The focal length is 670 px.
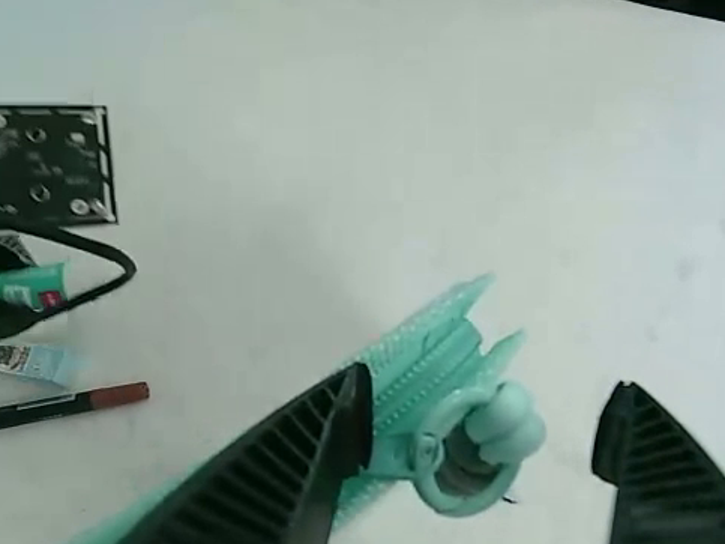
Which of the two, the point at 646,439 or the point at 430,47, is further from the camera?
the point at 430,47

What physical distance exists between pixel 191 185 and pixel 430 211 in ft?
0.385

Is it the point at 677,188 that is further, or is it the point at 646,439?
the point at 677,188

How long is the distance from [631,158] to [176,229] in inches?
8.73

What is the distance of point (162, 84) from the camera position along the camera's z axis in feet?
1.164

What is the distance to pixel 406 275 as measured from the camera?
32.1 cm

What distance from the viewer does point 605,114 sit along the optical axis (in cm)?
32.5

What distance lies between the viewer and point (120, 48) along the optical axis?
36.2 centimetres

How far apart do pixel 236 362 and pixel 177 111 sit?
13.0 cm

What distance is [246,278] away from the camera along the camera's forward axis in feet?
1.078

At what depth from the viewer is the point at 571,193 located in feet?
1.048

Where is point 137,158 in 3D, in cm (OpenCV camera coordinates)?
(-11.0, -5.5, 34.7)

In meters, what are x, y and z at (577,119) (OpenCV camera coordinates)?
(0.105, -0.074, 0.327)

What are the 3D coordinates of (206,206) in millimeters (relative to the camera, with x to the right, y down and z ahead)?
(-75, -32, 338)

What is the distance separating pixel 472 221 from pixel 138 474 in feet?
0.630

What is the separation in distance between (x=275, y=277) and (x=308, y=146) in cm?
6.7

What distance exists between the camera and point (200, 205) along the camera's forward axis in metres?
0.339

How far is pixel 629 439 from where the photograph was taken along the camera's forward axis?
0.108 metres

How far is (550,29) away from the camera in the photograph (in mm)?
338

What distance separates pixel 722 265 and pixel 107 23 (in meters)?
0.328
